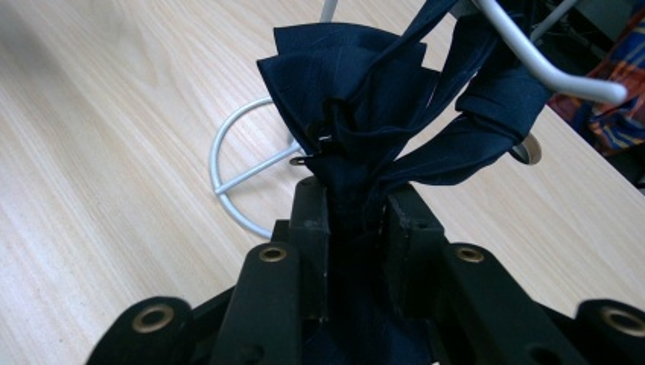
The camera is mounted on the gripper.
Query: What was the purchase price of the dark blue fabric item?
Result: The photo cannot show that.
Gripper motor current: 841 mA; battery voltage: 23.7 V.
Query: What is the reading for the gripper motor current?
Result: 841 mA
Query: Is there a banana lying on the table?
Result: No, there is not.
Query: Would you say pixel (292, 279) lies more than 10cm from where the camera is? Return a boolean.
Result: false
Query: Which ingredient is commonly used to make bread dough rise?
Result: Yeast
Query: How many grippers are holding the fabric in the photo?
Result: There is one gripper holding the fabric.
